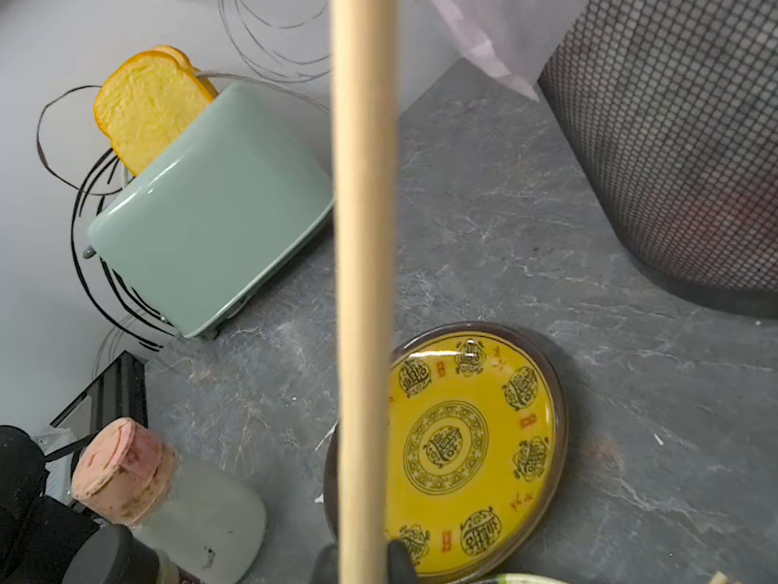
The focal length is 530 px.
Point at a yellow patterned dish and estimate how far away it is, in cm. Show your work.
Location: (477, 397)
Edge pixels: (474, 577), (479, 323)
Size in pixels = √((479 − 474)² + (577 − 323)²) = 254 px
Actual size ≈ 13.4 cm
Distance from the camera = focal length × actual size ÷ size in pixels = 530 × 13.4 ÷ 254 = 28.0 cm
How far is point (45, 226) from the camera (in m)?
0.621
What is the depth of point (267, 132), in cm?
51.6
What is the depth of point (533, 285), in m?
0.346
